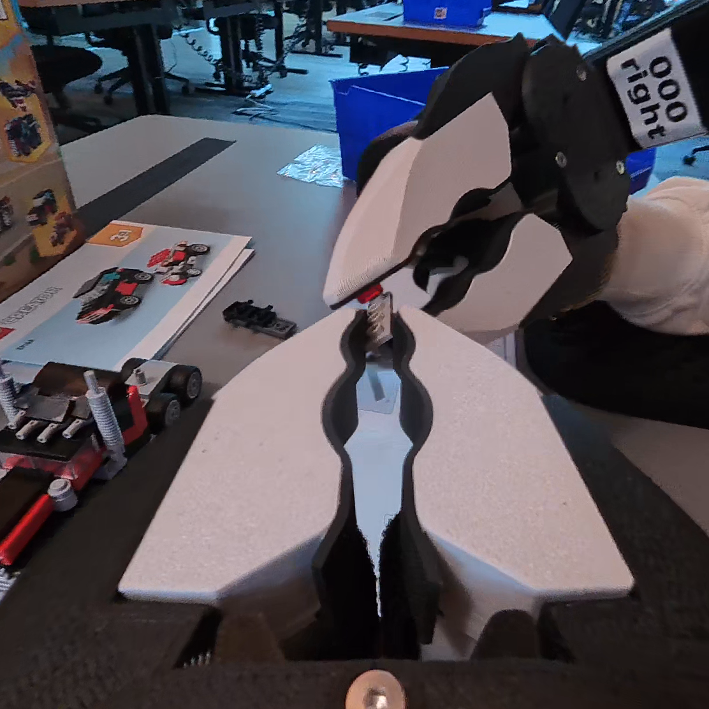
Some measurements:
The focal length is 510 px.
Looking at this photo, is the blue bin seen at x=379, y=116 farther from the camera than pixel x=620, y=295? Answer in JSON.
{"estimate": true}
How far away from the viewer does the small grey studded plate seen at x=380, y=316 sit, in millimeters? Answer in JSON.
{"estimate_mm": 132}
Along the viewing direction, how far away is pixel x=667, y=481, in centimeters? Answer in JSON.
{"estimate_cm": 25.3}
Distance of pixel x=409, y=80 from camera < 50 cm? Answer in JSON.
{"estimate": false}
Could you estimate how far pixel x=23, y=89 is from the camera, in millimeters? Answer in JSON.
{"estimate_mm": 354}
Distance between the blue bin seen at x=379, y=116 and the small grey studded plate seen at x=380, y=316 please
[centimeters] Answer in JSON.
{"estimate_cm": 44.9}
